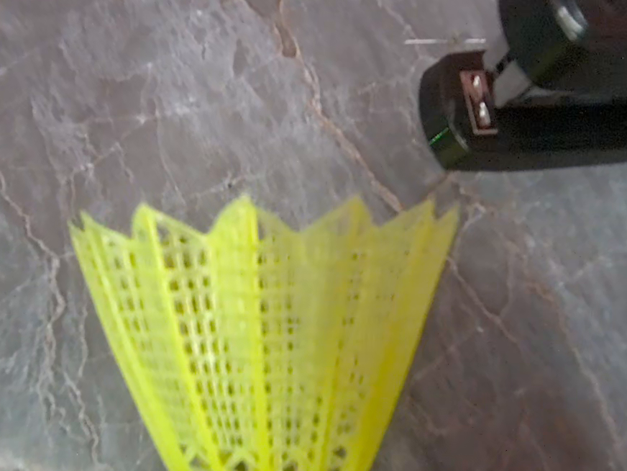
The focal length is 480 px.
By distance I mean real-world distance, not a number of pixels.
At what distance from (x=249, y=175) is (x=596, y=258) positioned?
0.313 feet

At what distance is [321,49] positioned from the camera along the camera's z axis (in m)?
0.140

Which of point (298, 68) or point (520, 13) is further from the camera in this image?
point (298, 68)

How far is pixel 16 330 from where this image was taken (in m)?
0.100

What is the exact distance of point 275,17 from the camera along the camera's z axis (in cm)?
14.0

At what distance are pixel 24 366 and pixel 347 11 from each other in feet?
0.397

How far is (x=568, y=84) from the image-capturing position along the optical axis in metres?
0.107

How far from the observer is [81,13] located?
0.128 meters

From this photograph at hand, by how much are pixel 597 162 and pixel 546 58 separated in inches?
2.18

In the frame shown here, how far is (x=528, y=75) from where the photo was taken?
4.18 inches

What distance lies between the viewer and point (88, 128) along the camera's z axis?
11.8 cm

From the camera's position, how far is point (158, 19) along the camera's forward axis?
132 millimetres

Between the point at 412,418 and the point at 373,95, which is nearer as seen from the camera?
the point at 412,418

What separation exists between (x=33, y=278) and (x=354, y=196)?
0.259 feet

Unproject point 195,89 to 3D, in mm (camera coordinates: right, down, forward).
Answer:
(-31, -35, 128)

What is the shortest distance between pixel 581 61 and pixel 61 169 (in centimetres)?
11.5

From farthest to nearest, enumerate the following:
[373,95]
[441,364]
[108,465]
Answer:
1. [373,95]
2. [441,364]
3. [108,465]

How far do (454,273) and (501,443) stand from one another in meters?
0.040

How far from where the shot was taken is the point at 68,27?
0.414 ft

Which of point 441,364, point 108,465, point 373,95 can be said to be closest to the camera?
point 108,465

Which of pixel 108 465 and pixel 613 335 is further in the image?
pixel 613 335

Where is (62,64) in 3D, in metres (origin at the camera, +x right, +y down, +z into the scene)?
(-0.064, -0.040, 0.122)

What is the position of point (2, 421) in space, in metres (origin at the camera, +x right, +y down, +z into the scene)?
(-0.065, 0.036, 0.094)
